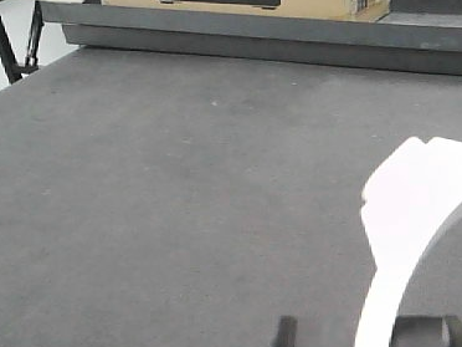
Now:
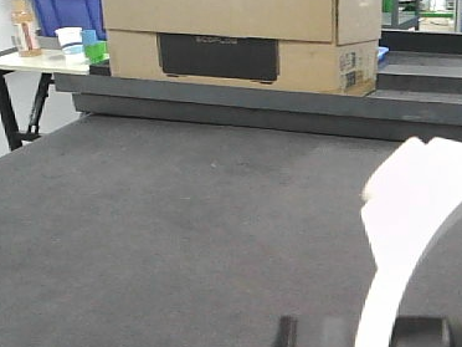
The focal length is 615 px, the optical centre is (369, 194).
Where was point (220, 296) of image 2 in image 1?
[223, 255]
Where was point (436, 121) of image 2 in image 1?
[457, 49]
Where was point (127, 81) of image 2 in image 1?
[118, 9]
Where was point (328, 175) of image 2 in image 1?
[339, 113]
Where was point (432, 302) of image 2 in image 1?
[456, 260]
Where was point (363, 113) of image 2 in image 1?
[376, 42]
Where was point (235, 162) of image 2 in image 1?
[238, 99]
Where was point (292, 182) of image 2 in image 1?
[300, 121]
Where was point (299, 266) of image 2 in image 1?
[309, 219]
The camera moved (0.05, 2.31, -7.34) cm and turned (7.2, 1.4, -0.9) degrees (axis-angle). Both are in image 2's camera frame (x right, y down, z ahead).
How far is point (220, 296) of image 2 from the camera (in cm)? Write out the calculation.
In image 1: (223, 255)
Lens distortion: small
Without the rotation = (223, 255) rotated by (-7.2, -1.4, 0.9) degrees = (202, 333)
Disparity in y = 333 - 296 = 37 px
Pixels from centre = 333 - 194 = 139 px
Depth = (focal length * move down - pixels from centre * move ahead) / disparity = (615 * 2.31 - 139 * (-7.34)) / 37 = (1420.65 - (-1020.26)) / 37 = 2440.91 / 37 = 66.0 cm
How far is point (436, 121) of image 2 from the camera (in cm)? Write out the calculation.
In image 1: (457, 49)
Lens distortion: small
Without the rotation = (457, 49) rotated by (-7.2, -1.4, 0.9) degrees = (442, 130)
Disparity in y = 130 - 121 = 9 px, too small to triangulate
Depth ≈ 102.5 cm
